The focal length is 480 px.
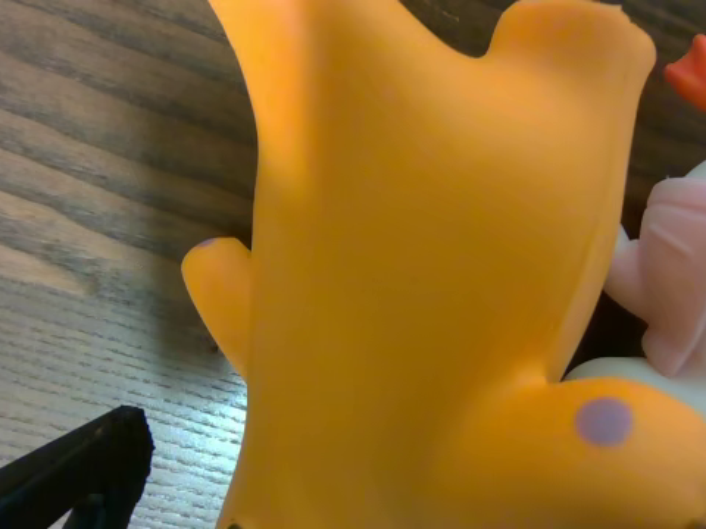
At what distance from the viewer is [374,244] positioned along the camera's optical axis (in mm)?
73

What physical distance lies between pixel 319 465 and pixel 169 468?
0.250 feet

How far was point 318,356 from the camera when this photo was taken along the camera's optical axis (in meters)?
0.077

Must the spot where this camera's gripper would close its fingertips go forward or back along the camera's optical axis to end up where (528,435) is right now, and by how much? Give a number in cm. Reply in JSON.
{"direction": "back", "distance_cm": 3.1}

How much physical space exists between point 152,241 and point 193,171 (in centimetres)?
2.1

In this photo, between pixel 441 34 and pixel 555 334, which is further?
pixel 441 34

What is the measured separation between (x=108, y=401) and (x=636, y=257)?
0.135 meters

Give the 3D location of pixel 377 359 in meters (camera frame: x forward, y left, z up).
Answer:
(0.074, -0.004, -0.015)

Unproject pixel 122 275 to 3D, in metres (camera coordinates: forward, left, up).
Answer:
(0.124, 0.059, -0.003)

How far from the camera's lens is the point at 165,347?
12.8cm

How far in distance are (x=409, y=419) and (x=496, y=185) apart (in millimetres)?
37

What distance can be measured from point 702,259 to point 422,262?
0.057m

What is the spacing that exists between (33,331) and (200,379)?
0.045m

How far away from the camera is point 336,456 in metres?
0.077

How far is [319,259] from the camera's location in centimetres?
7.6

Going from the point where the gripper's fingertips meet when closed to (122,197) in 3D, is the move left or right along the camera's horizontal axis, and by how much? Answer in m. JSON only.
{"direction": "left", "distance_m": 0.059}

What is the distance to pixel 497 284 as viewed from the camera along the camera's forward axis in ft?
0.224

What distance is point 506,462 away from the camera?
6.5 centimetres

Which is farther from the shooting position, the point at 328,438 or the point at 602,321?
the point at 602,321

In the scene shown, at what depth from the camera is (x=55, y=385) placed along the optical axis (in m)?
0.129

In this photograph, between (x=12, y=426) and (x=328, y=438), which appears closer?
(x=328, y=438)

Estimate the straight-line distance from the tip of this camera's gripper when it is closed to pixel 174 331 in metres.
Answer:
0.061

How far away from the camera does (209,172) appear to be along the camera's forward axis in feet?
0.392

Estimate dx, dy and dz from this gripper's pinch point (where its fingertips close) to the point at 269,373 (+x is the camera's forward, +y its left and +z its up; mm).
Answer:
(-14, 16, 15)

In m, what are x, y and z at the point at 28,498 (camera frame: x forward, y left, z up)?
(0.065, 0.044, -0.032)
